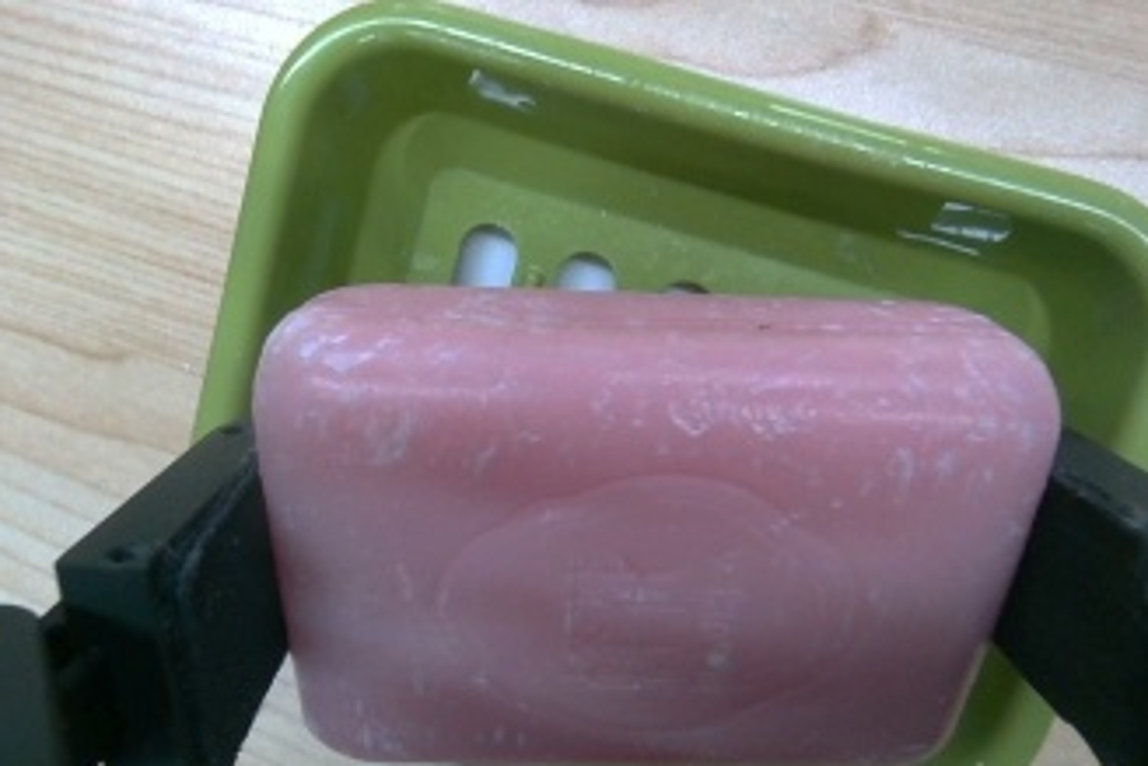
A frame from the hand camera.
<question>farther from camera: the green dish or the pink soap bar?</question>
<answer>The green dish.</answer>
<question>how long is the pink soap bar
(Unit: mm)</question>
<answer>73 millimeters.</answer>
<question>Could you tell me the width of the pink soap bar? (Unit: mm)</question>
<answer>49 millimeters.</answer>
